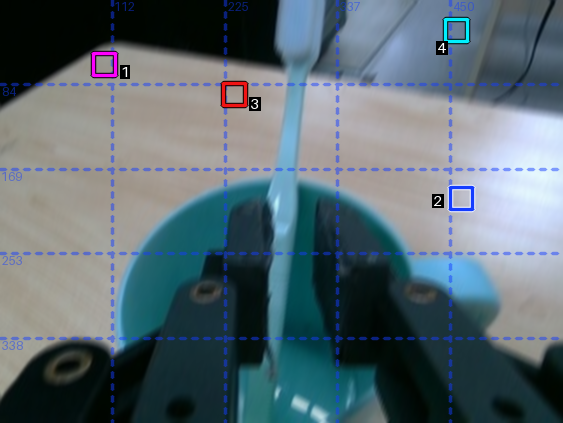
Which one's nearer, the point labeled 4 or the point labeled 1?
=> the point labeled 1
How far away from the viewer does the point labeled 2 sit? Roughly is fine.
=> 26 centimeters
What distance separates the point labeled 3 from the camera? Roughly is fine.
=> 38 centimeters
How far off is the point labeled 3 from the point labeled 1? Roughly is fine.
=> 19 centimeters
